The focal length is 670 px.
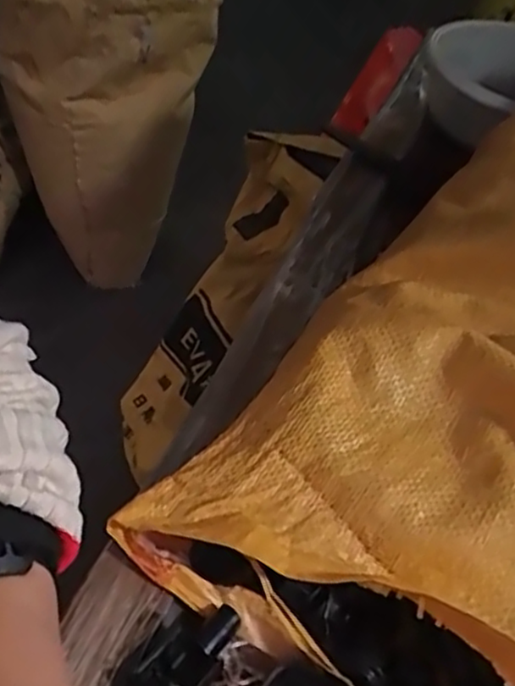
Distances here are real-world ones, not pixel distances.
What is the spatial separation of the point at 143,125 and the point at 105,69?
0.140m

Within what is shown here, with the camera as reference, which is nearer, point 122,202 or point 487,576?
point 487,576

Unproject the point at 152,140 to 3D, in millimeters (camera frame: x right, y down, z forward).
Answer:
(-213, -413, 1334)

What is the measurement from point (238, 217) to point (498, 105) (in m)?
0.458

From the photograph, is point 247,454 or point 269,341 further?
point 269,341

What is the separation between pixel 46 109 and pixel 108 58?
0.178 m

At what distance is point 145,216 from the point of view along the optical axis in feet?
4.812

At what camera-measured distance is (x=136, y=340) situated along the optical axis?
58.19 inches

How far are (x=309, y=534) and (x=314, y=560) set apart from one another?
1.2 cm

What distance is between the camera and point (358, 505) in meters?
0.304

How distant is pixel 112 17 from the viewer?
3.649 ft

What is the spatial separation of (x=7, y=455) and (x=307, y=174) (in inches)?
27.37

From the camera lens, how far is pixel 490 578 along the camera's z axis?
11.29 inches

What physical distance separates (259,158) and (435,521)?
76.8 cm

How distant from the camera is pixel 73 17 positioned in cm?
111.2

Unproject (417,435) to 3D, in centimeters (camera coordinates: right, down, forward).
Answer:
(7.6, 4.4, 32.4)

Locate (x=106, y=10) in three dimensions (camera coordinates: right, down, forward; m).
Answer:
(-0.260, -0.573, 1.113)

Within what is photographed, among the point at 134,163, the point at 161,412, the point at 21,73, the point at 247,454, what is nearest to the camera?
the point at 247,454

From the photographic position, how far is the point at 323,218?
0.532m

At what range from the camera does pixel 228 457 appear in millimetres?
331

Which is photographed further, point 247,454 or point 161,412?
point 161,412

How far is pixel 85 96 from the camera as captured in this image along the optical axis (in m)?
1.226

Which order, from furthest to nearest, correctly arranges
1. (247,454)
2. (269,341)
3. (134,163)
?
(134,163) > (269,341) > (247,454)
